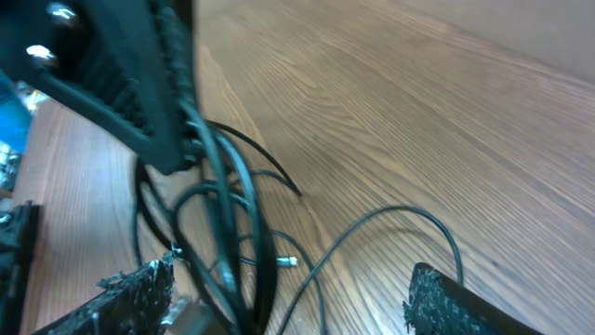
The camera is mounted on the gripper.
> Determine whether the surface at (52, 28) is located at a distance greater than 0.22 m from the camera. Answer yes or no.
No
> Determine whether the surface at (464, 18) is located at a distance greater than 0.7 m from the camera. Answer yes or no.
No
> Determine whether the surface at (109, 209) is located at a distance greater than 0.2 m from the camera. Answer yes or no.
Yes
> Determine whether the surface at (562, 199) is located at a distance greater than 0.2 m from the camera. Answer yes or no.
Yes
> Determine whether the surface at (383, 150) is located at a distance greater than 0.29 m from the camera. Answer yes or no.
Yes
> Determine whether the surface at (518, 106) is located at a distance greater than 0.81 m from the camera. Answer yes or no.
No
